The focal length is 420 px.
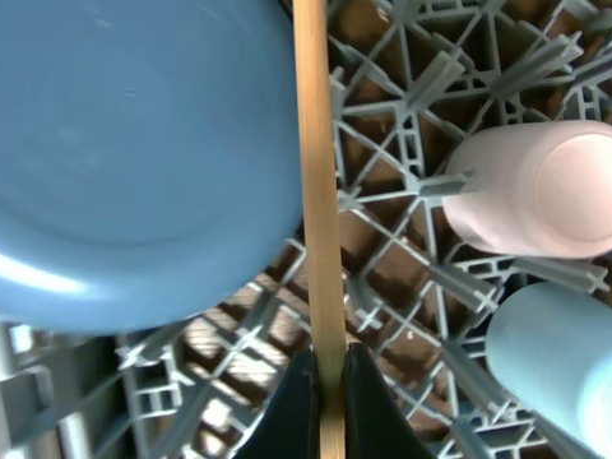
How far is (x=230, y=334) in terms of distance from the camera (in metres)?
0.27

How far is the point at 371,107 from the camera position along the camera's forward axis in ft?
0.82

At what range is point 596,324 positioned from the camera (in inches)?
7.26

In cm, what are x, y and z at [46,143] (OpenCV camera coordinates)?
(-9.0, -3.0, 15.0)

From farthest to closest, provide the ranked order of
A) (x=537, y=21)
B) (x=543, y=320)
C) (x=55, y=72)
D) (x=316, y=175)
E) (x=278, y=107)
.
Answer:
(x=537, y=21)
(x=543, y=320)
(x=278, y=107)
(x=55, y=72)
(x=316, y=175)

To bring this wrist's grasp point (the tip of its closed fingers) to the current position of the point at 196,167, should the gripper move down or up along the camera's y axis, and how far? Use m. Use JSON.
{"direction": "up", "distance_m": 0.059}

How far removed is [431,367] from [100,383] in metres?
0.20

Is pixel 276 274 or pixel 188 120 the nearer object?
pixel 188 120

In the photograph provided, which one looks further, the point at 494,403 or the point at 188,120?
the point at 494,403

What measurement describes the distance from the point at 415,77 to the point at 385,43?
0.03 m

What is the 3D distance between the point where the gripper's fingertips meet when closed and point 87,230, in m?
0.11

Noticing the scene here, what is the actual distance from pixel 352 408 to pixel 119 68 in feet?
0.49

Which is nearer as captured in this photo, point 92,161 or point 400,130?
point 92,161

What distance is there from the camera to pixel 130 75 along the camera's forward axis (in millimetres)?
160

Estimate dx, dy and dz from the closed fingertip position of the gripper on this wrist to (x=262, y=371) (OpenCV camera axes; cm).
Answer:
(-3.5, 5.9, 18.0)

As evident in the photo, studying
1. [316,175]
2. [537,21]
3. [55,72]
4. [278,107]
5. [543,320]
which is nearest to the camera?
[316,175]

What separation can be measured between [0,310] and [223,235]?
8.6 cm

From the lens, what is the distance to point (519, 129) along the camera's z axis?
18.9cm

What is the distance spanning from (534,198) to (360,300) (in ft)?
0.42

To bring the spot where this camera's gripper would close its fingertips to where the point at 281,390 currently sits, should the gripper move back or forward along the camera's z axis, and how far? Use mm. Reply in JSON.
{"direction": "back", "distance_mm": 19}

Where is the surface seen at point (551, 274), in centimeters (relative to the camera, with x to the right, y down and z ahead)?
(13.1, 2.4, 21.1)

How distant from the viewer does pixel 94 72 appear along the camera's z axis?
0.510 ft

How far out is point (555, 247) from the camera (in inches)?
6.45

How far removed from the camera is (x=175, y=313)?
186 millimetres

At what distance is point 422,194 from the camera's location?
9.75 inches

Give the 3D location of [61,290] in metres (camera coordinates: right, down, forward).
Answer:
(-0.089, 0.022, 0.158)

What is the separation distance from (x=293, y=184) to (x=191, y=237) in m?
0.05
